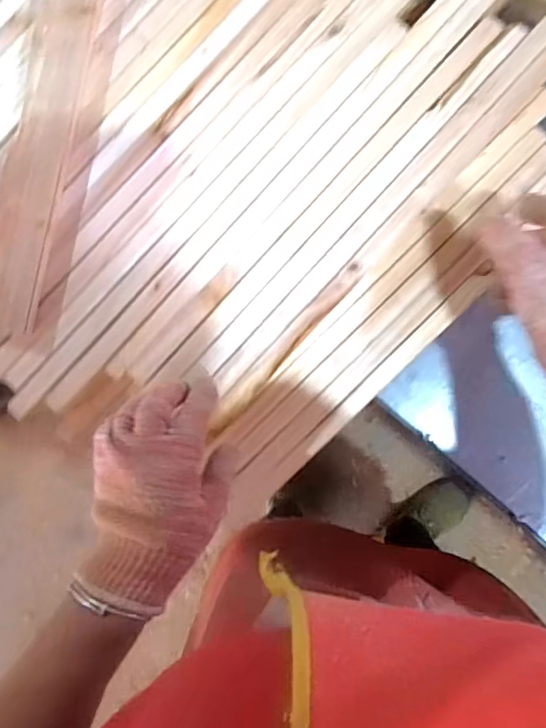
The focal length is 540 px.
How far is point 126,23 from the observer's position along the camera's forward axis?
459 millimetres

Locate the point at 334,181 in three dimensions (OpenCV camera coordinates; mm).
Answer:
(53, -161, 465)

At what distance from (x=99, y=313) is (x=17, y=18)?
0.29 m

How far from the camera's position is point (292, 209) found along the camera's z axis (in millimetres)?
465

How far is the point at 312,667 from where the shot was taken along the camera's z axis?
0.23 m

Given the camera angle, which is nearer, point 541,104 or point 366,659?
point 366,659

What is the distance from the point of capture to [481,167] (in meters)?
0.50

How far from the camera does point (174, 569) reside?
0.39 m

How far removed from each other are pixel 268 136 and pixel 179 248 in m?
0.13

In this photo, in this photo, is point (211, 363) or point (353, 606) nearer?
point (353, 606)

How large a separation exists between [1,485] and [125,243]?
1.21 metres

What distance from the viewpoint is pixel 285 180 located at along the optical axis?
466 mm

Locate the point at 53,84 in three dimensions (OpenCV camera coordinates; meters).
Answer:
(-0.192, -0.245, 0.443)

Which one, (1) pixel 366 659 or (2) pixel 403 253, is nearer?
(1) pixel 366 659

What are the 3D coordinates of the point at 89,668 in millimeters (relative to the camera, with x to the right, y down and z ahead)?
(-123, 202, 363)

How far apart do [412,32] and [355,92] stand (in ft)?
0.22

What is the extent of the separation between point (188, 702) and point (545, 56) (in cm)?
55.1

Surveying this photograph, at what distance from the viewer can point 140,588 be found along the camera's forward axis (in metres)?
0.37

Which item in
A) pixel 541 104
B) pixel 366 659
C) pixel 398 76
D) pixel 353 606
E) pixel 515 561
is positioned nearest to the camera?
pixel 366 659

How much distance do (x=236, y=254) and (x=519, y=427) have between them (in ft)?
1.07

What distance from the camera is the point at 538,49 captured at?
45.9cm

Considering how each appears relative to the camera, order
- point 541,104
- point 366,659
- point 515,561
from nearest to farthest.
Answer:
point 366,659 → point 541,104 → point 515,561

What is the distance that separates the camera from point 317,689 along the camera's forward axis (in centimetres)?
22.0
